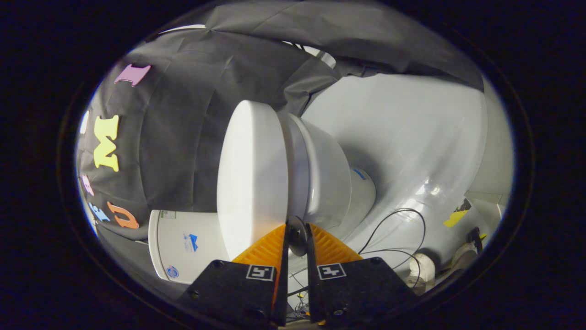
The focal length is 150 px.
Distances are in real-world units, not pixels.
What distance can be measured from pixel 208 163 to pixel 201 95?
520 mm

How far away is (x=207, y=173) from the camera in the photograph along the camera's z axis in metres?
0.906

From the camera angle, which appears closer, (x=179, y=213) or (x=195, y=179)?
(x=179, y=213)

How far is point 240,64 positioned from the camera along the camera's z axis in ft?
1.760

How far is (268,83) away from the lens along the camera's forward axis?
658 mm

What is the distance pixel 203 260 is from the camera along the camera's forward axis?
30.6 centimetres

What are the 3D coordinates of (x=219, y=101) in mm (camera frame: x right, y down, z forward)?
(-461, -450, 706)

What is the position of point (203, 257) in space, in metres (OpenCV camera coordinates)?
(-0.314, 0.346, 0.316)

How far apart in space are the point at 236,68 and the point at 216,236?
0.900 metres

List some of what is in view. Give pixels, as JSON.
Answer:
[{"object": "bowl", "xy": [327, 177]}, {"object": "toilet lid", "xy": [249, 178]}, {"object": "tank", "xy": [182, 243]}]

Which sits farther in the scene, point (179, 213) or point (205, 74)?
point (205, 74)

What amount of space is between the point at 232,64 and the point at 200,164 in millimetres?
749

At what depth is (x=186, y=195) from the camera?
2.825 feet

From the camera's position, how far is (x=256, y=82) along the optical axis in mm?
644

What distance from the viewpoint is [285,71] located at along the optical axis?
0.605 metres

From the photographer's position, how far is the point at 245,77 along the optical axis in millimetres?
608

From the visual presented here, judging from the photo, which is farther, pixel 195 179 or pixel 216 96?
pixel 195 179

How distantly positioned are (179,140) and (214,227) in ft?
2.119
